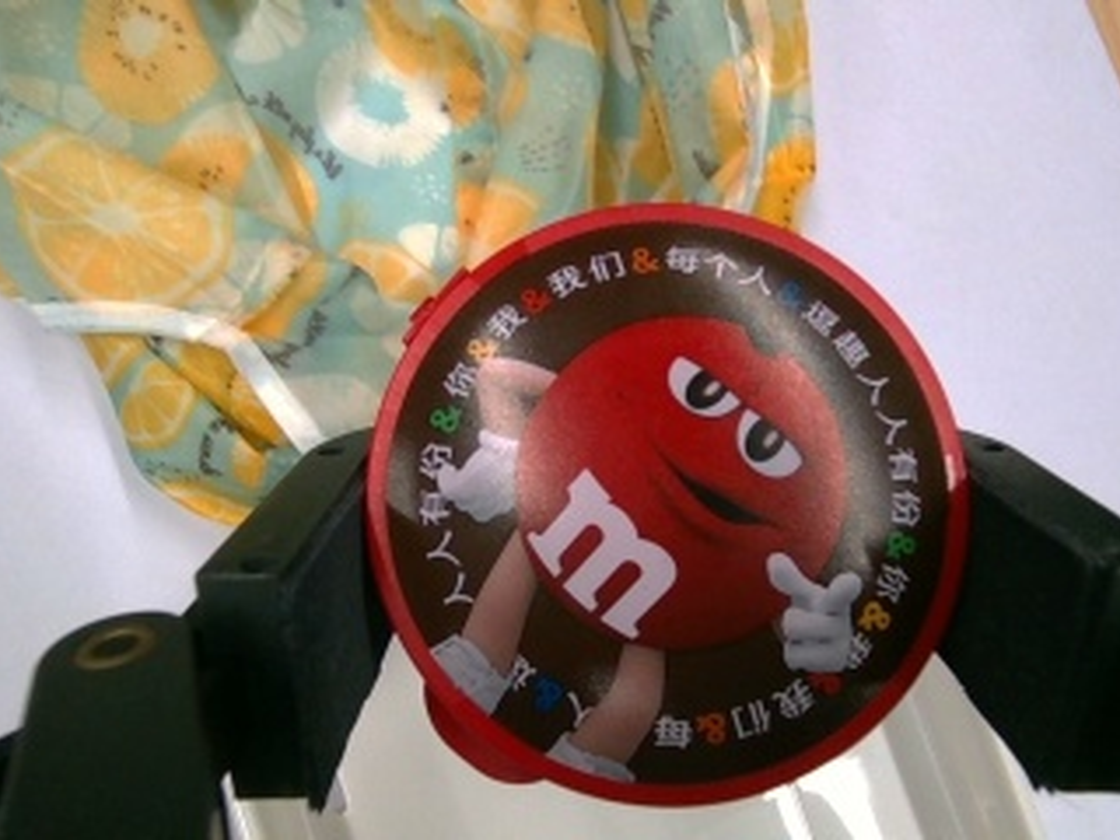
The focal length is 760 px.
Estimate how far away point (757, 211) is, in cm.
25.2
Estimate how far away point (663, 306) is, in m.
0.08
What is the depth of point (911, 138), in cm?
30.3
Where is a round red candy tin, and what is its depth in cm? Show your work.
Location: (659, 509)
Endpoints: (369, 505), (964, 505)
Span in the image = 964 − 369 = 595 px
Actual span ≈ 6.4 cm
Distance = focal length × actual span / span in the image = 760 × 6.4 / 595 = 8.2 cm
